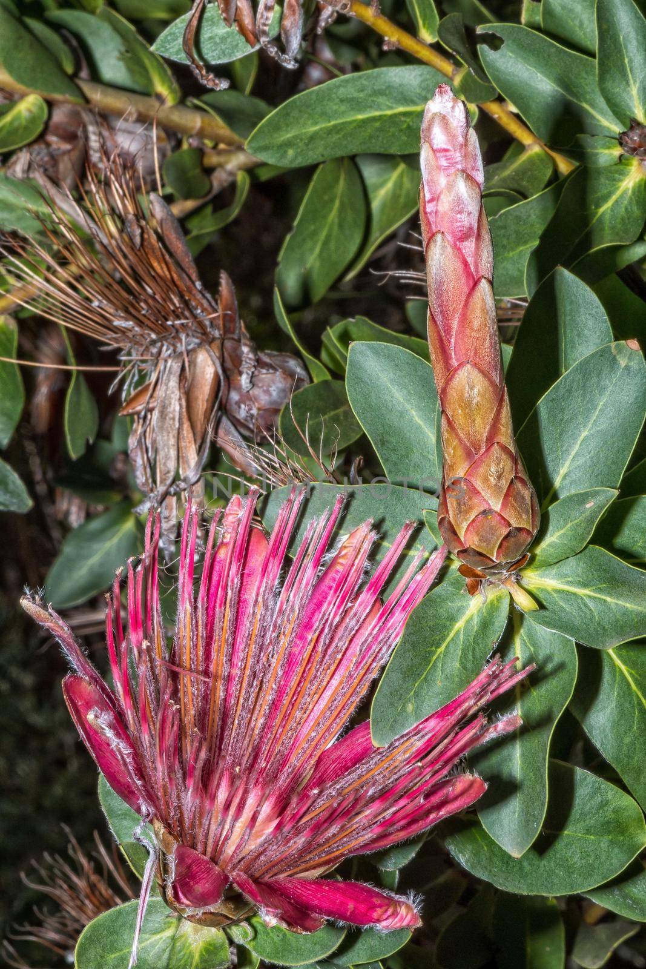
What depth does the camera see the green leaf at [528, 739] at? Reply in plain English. Looking through the camera, the green leaf at [528, 739] is about 0.287 m away.
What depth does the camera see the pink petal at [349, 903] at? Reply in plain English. Looking through the camera, the pink petal at [349, 903] is about 0.275 m away.
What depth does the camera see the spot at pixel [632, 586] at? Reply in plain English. Looking through the camera, the spot at pixel [632, 586] is about 0.268 m away.
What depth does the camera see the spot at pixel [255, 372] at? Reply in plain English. Looking through the camera, the spot at pixel [255, 372] is about 0.379 m away.
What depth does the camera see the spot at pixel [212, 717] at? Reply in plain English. Looking through the camera, the spot at pixel [212, 717] is about 0.299 m away.
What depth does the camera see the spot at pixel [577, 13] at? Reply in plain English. Looking through the camera, the spot at pixel [577, 13] is about 0.336 m away.
